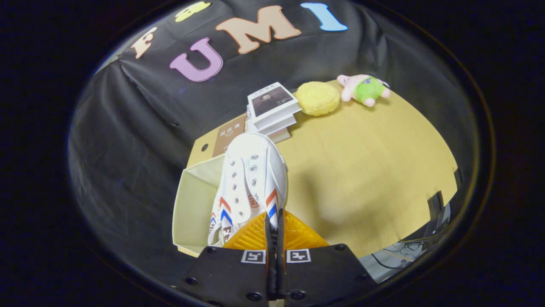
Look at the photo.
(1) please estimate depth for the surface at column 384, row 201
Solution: 249 mm
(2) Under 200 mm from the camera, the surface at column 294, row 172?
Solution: no
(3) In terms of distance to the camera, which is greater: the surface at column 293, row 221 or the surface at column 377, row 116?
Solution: the surface at column 377, row 116
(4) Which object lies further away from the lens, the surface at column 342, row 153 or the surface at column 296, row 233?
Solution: the surface at column 342, row 153
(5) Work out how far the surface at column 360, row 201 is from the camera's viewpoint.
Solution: 282 mm
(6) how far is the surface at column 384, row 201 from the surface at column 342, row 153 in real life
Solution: 202 mm
